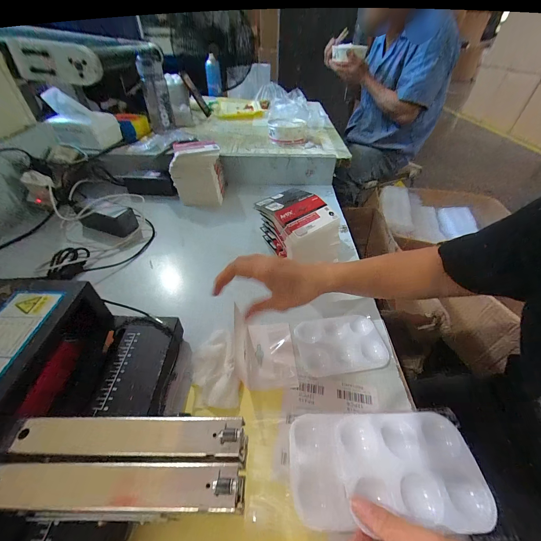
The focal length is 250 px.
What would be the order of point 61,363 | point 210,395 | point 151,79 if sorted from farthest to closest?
point 151,79, point 210,395, point 61,363

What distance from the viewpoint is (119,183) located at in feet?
2.310

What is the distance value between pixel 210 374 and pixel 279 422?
4.10 inches

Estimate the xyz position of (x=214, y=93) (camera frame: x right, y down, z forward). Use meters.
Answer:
(-0.299, -0.944, 1.341)

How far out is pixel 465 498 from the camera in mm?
212

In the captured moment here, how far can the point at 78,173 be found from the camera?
65.7cm

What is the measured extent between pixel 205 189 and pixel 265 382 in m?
0.502

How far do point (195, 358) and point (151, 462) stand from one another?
16.5cm

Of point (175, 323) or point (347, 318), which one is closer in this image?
point (175, 323)

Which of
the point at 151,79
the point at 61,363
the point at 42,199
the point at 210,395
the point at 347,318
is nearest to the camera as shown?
the point at 61,363

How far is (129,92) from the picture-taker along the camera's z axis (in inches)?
48.24

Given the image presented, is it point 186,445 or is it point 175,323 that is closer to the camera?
point 186,445

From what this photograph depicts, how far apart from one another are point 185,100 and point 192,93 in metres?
0.064

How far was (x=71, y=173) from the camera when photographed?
648 millimetres

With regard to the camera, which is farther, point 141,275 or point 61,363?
point 141,275

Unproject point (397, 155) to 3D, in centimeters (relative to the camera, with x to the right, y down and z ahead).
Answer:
(54.1, -48.7, 106.9)

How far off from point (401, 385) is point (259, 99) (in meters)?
1.250

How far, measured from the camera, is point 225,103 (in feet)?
3.515

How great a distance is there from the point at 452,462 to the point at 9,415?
1.293 ft

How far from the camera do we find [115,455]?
187mm

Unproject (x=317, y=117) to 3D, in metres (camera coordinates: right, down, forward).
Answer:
(0.171, -0.558, 0.919)

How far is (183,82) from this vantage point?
1.002 m

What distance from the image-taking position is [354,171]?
1.015 m
